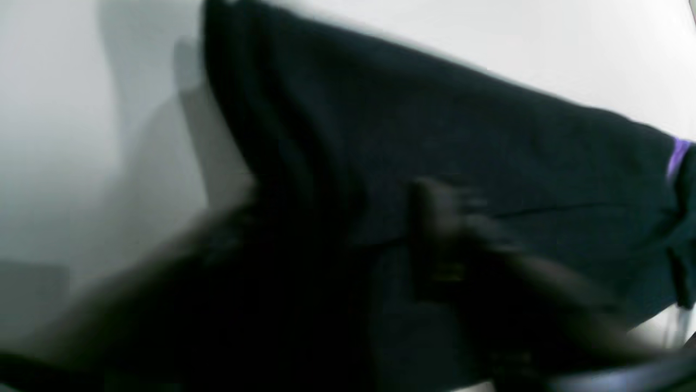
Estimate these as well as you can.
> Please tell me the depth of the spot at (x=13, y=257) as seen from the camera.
About 81 millimetres.
